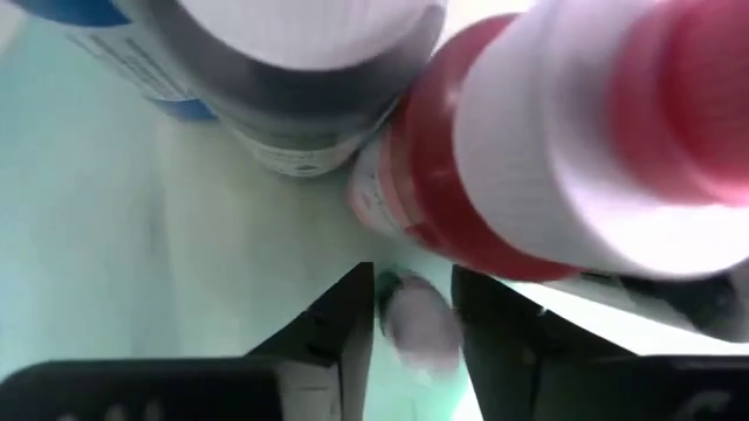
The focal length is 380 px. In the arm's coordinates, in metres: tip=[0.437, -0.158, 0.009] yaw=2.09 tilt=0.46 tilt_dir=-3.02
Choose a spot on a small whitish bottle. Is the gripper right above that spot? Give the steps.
Small whitish bottle: at (420, 328)
Spot straight below the gripper: (413, 275)
Gap right in the image ≈ -0.002 m
Gap up in the image ≈ -0.012 m
Image right, in the arm's axes = (cos(yaw), sin(yaw)) = (cos(2.09), sin(2.09)) = (-0.496, 0.868)
Image up, in the arm's axes = (-sin(yaw), cos(yaw)) = (-0.868, -0.496)
Move = gap right × image right + gap up × image up = -0.002 × (-0.496, 0.868) + (-0.012) × (-0.868, -0.496) = (0.011, 0.004) m
New position = tip + move = (0.437, -0.158) + (0.011, 0.004) = (0.448, -0.154) m
Distance to move = √(0.011² + 0.004²) = 0.012 m
Lined up (within 0.02 m)? 0.012 < 0.02, so yes
